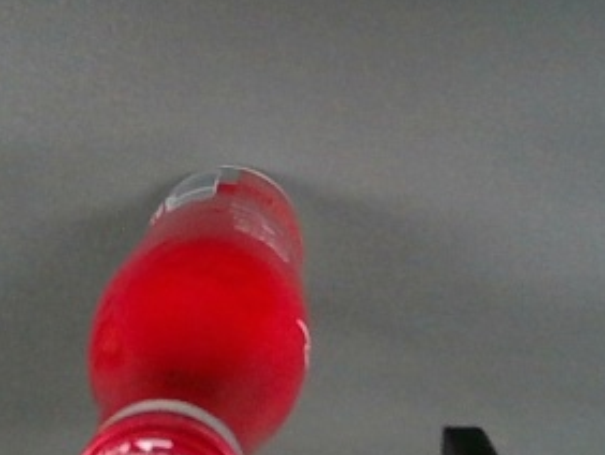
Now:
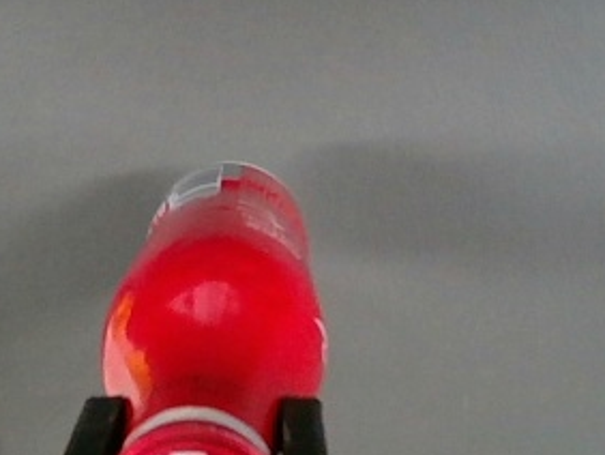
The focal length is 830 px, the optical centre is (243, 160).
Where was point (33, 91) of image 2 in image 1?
out of view
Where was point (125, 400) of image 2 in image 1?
moved
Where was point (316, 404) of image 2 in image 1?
on the gripper
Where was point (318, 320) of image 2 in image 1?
moved
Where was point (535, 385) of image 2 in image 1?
out of view
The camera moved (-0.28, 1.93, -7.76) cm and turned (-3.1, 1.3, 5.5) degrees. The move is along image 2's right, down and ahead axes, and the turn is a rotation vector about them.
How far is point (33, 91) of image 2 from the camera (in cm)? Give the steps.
Same point in image 1: out of view, so can't triangulate
Estimated depth ≈ 37.5 cm
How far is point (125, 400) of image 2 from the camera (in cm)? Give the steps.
Same point in image 1: it moved, so can't triangulate
Estimated depth ≈ 14.9 cm
